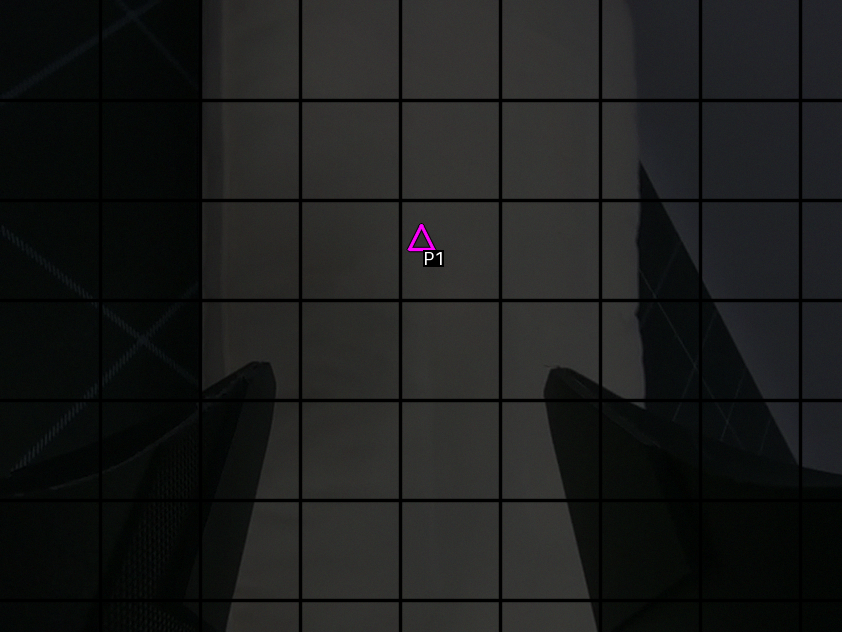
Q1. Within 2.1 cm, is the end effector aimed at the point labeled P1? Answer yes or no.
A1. no

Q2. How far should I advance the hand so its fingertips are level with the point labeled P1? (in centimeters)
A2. 10 cm

